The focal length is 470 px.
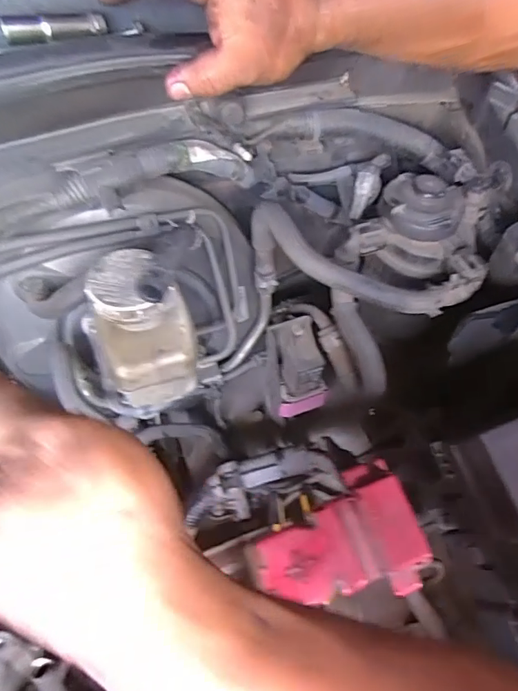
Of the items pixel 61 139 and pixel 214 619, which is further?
pixel 61 139

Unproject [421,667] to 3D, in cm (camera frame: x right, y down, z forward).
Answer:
(5.6, 11.1, 14.9)

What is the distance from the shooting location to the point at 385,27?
1.095ft

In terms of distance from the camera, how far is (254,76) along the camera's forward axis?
1.130 feet

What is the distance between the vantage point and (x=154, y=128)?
40.0 cm

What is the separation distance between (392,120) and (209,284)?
0.752 feet

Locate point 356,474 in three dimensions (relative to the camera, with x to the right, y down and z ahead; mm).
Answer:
(64, 85, 295)

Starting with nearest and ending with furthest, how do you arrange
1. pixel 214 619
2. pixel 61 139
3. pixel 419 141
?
pixel 214 619 < pixel 61 139 < pixel 419 141

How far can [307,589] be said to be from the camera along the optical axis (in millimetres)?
262

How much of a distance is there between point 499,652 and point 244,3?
1.621ft

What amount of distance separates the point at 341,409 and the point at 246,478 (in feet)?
0.451

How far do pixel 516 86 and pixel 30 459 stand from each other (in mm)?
457

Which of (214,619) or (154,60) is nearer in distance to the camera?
(214,619)

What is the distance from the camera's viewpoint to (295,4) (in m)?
0.322

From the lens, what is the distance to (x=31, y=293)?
39.8 centimetres

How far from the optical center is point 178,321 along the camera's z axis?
1.131 ft

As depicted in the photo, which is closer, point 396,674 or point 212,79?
point 396,674

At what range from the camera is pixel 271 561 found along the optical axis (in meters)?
0.269

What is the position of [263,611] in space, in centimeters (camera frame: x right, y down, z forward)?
(0.2, 9.0, 15.2)

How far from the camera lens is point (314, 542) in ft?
0.893

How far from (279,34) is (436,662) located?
1.186ft

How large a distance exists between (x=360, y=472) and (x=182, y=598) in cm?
17.8

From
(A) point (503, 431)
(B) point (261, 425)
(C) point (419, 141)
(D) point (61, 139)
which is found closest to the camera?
(A) point (503, 431)
